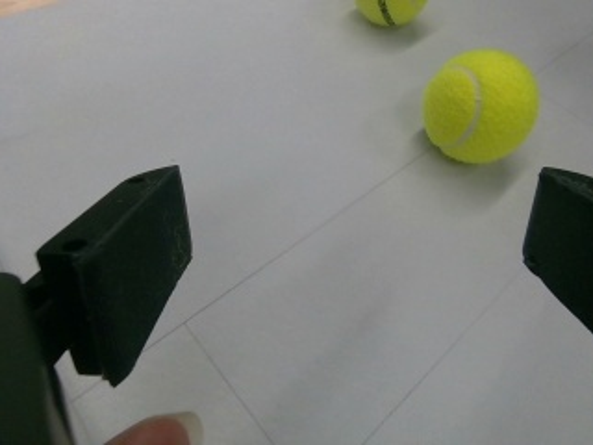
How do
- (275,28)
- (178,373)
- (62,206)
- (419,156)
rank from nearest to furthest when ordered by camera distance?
(178,373)
(62,206)
(419,156)
(275,28)

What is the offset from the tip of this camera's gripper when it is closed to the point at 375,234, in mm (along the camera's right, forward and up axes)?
(30, 115, -11)

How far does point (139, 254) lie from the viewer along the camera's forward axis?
8.0 cm

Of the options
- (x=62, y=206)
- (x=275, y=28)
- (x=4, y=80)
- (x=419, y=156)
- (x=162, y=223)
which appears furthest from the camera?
(x=275, y=28)

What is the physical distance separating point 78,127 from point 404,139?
209mm

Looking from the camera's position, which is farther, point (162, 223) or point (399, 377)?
point (399, 377)

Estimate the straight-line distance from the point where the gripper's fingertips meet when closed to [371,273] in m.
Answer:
0.109

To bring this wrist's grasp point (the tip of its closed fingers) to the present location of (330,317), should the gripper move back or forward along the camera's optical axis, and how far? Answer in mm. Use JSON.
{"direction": "forward", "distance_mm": 88}

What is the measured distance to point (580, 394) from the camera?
0.176 m

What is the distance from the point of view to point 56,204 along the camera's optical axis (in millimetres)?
229

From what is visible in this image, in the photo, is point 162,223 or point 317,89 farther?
point 317,89

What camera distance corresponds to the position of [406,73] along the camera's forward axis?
306 millimetres

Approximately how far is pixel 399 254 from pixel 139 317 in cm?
16.0

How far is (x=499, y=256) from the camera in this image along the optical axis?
0.216 meters

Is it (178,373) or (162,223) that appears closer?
(162,223)

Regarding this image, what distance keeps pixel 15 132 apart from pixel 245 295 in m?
0.183

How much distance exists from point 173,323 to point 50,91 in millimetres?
194

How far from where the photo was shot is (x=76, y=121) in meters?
0.267

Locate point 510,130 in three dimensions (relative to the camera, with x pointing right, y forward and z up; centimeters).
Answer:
(11.8, 21.1, 5.1)

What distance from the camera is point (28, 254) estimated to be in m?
0.211

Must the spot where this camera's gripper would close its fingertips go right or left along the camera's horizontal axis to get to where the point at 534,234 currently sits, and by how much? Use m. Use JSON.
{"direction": "right", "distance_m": 0.041}

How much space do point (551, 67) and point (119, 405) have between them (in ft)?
1.254

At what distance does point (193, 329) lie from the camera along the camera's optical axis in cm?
19.0

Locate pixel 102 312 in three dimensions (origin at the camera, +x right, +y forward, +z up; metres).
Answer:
(-0.032, 0.069, -0.015)

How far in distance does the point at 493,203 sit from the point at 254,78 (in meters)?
0.186

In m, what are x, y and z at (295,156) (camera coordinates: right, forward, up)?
(0.000, 0.253, 0.041)

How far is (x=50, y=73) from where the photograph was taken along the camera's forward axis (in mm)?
294
